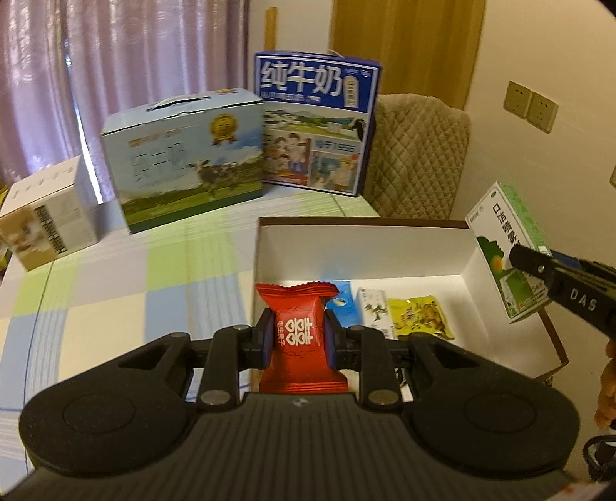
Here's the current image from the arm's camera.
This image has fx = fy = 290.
**Question:** What is the depth value of the yellow snack packet at 420,316, in inches?
**Answer:** 14.1

**Question:** Does the table at 116,278 sit beyond the 28 inches mark from the camera?
**Answer:** No.

**Question:** Are the camera and the open white tray box at 366,247 separated by more than 8.3 inches?
**Answer:** Yes.

**Question:** Distance between point 497,434 and the white packet at 375,312 please
(in inches)
**Answer:** 12.2

**Question:** distance from camera to the white packet at 375,312, in inches?
**Answer:** 13.5

**Question:** Tell me how far into the scene the red candy packet at 300,339 sits, measured from the camera. (in inches)
**Answer:** 5.1

**Question:** Tell me how far it is between the open white tray box at 366,247 and the tall blue milk carton at 316,123. (in inches)
**Answer:** 10.4

**Question:** Distance of the blue packet at 345,305 from the lens, in inches?
**Answer:** 14.8

